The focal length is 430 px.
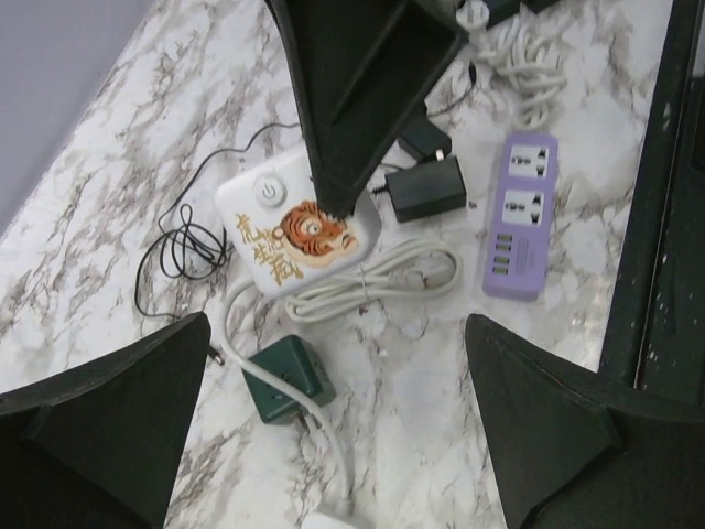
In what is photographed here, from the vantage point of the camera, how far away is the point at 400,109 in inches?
6.26

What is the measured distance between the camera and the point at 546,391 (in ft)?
0.286

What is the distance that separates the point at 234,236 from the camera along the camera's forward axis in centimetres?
19.0

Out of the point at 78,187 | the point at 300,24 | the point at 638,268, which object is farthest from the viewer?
the point at 78,187

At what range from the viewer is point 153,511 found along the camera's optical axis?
4.27 inches

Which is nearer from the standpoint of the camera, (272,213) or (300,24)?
(300,24)

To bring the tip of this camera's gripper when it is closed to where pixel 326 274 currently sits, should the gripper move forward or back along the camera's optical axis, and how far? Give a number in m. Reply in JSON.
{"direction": "forward", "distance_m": 0.040}

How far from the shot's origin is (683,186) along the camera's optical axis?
397 mm

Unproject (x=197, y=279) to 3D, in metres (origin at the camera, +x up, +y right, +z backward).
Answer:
(-0.010, -0.174, -0.473)

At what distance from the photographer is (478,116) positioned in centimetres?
47.1

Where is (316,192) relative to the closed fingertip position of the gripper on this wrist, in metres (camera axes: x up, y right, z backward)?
(0.050, -0.009, -0.023)

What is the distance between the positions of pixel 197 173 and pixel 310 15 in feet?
1.388

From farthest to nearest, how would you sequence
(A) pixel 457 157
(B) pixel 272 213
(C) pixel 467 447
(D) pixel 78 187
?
(D) pixel 78 187
(A) pixel 457 157
(C) pixel 467 447
(B) pixel 272 213

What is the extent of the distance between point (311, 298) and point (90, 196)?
1.150ft

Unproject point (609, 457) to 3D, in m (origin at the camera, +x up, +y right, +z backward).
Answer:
(-0.029, 0.039, -0.066)

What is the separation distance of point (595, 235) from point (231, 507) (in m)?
0.413

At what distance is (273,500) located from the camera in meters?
0.376

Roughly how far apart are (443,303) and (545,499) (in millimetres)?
321

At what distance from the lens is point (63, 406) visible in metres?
0.075

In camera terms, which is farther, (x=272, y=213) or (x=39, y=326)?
(x=39, y=326)

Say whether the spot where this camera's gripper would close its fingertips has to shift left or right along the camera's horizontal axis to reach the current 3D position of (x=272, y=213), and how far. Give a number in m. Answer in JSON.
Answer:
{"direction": "left", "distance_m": 0.029}

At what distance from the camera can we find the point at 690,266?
1.216 feet

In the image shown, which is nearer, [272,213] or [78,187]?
[272,213]

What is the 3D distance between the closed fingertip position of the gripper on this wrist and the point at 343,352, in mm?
268

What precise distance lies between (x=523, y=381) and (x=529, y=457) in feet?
0.055

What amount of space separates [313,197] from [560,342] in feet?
0.947

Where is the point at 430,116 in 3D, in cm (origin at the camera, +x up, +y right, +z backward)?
(17.3, 8.3, -48.4)
